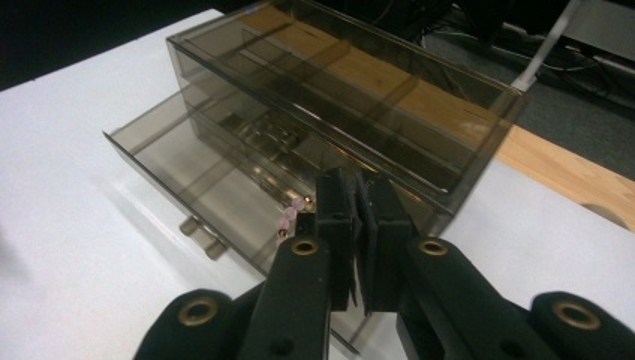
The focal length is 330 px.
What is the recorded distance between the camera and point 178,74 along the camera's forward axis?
0.867ft

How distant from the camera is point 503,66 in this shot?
1.578 m

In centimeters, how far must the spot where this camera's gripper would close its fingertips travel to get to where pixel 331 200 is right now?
2.4

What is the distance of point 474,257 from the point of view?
25.9 cm

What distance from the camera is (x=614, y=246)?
271mm

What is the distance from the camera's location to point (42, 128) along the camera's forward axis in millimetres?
319

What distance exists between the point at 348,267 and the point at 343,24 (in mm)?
261

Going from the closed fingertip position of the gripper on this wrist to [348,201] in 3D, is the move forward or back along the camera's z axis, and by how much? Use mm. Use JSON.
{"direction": "back", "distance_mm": 22}

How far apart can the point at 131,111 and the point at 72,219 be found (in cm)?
13.1

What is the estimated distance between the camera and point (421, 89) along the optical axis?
0.883ft

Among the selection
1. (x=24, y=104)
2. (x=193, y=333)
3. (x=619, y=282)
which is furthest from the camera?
(x=24, y=104)

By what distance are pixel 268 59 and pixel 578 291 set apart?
330 millimetres

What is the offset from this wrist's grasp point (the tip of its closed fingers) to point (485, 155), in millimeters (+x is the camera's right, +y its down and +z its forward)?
(87, -20, 72)

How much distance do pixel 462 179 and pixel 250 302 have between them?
141 mm

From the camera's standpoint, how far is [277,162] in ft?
0.804

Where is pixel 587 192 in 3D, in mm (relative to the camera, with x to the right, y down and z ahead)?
(281, 14, 335)

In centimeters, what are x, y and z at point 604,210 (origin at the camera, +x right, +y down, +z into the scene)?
(28.6, 3.1, 32.2)

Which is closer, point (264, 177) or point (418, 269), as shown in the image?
point (418, 269)

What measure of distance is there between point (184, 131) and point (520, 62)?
181.1cm

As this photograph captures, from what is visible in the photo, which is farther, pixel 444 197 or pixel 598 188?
pixel 598 188

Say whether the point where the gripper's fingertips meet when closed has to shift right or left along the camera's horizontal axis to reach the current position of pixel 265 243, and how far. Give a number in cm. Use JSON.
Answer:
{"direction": "left", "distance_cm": 4.9}

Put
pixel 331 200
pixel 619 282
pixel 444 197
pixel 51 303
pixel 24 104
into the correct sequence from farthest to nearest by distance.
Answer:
pixel 24 104, pixel 619 282, pixel 51 303, pixel 444 197, pixel 331 200

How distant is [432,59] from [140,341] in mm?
287

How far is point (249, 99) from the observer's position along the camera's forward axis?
220mm

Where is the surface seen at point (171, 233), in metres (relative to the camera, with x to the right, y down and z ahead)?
(-0.115, 0.042, 0.258)

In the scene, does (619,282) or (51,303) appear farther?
(619,282)

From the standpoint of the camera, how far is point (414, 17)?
153.2 cm
